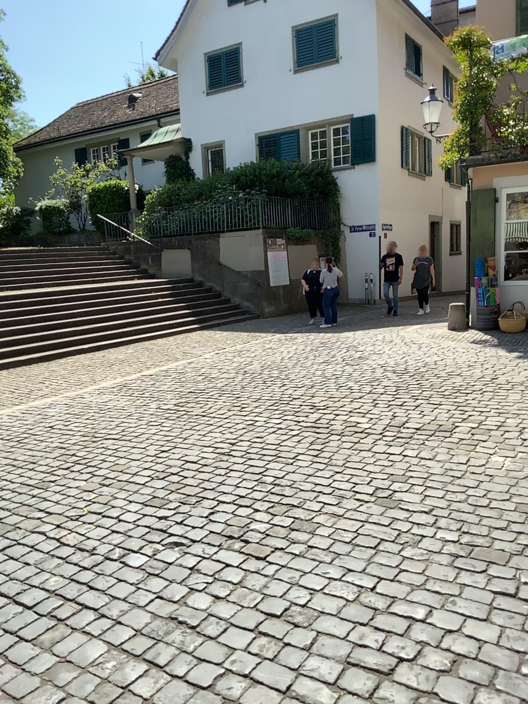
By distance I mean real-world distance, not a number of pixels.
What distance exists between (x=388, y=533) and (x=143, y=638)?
142 cm

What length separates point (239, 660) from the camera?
2346 mm

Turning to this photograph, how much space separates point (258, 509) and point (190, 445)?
141 centimetres

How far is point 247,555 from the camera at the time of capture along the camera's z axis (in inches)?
124

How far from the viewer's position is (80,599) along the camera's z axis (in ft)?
9.41

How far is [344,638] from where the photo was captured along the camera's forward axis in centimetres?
242

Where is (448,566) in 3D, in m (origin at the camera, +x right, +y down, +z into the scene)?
(0.90, 1.07, 2.88)

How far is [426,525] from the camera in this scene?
10.9ft

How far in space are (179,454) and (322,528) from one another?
1.71 meters

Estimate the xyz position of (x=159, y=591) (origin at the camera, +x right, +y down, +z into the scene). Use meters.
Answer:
(-0.52, 1.19, 2.87)

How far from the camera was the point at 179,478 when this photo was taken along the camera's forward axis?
422 cm

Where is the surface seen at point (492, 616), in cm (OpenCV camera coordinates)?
(96, 113, 248)

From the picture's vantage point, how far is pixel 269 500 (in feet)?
12.4

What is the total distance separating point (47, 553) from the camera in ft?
10.8

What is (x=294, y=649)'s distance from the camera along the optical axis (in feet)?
7.82
